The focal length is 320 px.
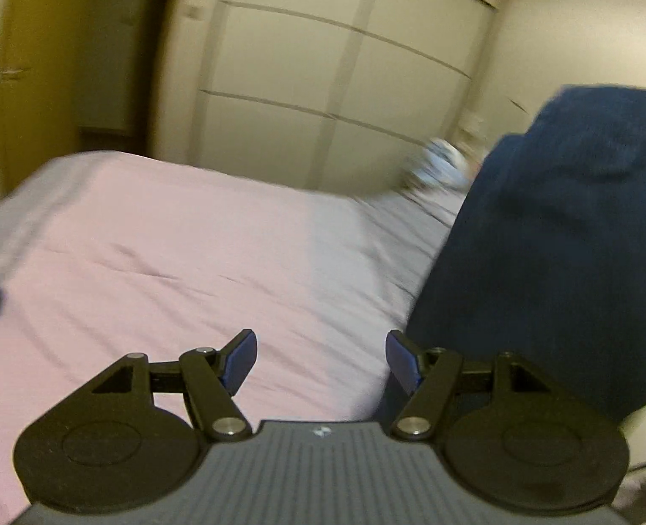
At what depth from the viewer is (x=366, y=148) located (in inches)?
78.69

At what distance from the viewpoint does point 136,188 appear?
917 mm

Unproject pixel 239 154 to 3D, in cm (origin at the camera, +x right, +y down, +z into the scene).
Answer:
(-53.7, -70.1, 195.0)

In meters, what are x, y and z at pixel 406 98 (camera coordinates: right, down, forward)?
(0.539, -1.071, 1.850)

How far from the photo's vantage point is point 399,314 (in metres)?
0.827

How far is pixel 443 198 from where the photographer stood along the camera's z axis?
3.914 feet

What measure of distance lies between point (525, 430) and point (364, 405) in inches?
23.55

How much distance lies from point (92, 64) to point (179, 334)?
268.6cm

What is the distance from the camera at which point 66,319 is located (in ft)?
1.671

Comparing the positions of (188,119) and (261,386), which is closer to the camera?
(261,386)

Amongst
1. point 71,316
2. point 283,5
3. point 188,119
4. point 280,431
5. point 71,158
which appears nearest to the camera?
point 280,431

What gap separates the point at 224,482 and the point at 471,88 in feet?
7.888

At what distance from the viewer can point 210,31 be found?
144.3 centimetres

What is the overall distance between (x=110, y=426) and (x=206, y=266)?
750 mm

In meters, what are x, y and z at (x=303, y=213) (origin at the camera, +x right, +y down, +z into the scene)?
(-0.067, -0.170, 1.092)

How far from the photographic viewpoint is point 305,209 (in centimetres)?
110.8

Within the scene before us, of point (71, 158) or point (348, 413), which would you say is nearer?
point (348, 413)

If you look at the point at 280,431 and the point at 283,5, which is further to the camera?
the point at 283,5

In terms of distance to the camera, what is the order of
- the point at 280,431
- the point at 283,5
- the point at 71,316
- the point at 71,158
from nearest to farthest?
1. the point at 280,431
2. the point at 71,316
3. the point at 71,158
4. the point at 283,5

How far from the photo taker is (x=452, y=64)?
172.8 cm

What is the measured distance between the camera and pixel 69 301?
21.41 inches

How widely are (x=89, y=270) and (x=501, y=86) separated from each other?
2.340 metres

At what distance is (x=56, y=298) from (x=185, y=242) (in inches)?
14.98
